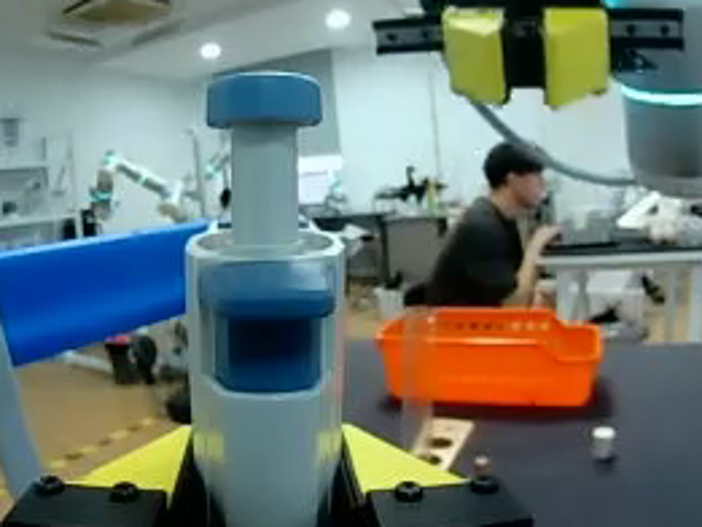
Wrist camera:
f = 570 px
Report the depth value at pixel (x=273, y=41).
Roughly 5326 millimeters.
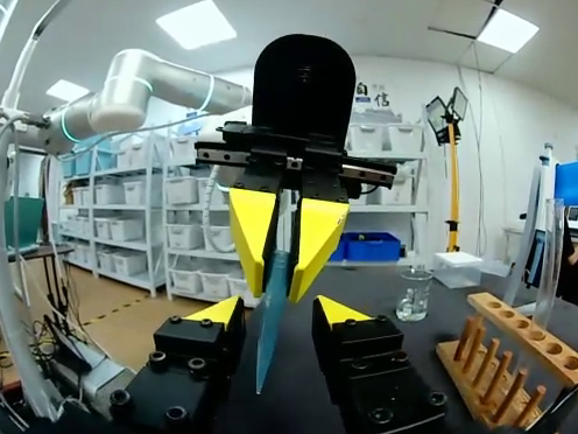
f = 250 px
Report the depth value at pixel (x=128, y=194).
Roughly 2230 millimeters.
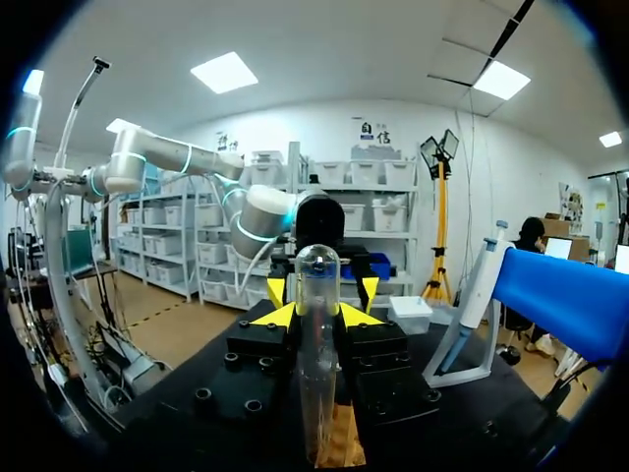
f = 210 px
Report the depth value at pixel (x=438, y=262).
Roughly 1578 millimeters.
